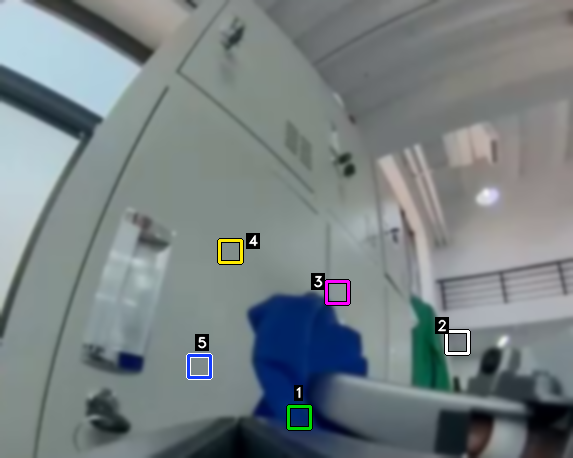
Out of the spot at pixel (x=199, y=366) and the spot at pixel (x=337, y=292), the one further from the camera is the spot at pixel (x=337, y=292).
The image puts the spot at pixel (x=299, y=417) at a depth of 9.9 cm.
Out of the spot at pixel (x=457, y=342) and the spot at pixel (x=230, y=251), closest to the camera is the spot at pixel (x=230, y=251).
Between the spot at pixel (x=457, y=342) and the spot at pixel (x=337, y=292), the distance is 714.6 cm.
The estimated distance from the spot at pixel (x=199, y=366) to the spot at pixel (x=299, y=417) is 10.3 cm.
